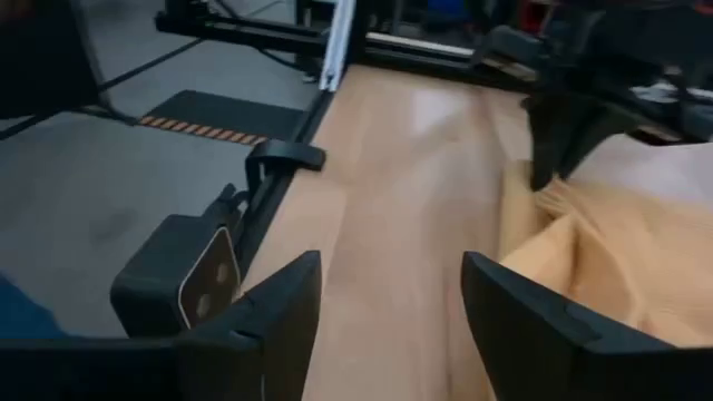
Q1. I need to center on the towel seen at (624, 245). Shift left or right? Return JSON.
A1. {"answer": "right"}

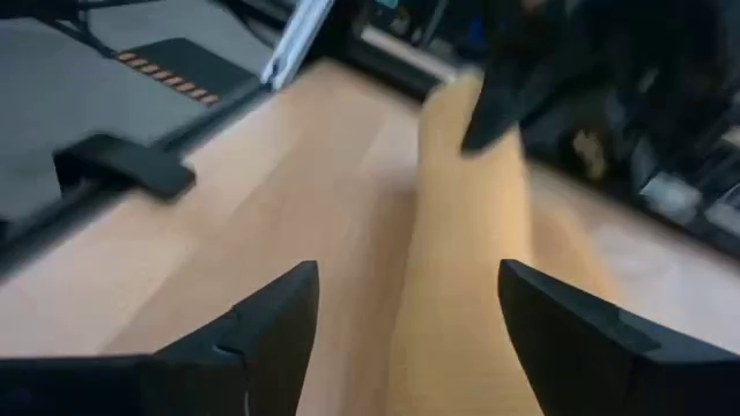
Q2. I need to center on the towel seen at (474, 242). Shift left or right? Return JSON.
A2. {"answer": "right"}

